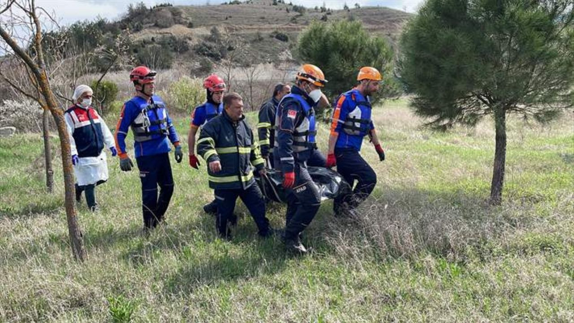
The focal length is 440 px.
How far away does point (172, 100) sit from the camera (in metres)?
23.0

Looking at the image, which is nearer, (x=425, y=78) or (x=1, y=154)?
(x=425, y=78)

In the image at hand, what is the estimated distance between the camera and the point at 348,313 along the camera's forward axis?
3.32m

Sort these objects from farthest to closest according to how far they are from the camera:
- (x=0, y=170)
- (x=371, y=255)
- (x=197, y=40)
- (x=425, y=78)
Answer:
1. (x=197, y=40)
2. (x=0, y=170)
3. (x=425, y=78)
4. (x=371, y=255)

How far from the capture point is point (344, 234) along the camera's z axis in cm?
483

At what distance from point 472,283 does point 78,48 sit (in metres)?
15.5

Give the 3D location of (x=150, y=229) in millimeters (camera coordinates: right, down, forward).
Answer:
(-1639, 813, 5312)

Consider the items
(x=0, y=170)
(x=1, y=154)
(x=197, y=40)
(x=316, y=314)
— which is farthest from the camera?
(x=197, y=40)

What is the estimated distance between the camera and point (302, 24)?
238 feet

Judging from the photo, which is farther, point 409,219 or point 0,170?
point 0,170

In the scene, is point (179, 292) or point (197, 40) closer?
point (179, 292)

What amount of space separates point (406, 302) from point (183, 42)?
53125 mm

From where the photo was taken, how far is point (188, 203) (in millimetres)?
6684

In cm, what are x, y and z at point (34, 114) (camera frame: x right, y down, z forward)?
(-1025, -190, 1792)

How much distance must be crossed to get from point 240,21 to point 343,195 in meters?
73.7

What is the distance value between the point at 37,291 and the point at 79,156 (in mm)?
3012

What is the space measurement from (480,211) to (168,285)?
3776 mm

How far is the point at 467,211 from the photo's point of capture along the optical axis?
5547 mm

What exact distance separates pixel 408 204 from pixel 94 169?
4.46 meters

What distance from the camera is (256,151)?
16.7ft

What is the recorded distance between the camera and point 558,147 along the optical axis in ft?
36.5

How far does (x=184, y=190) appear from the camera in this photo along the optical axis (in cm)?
745

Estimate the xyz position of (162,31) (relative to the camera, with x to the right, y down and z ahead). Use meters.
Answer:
(-17.34, -18.08, 61.22)
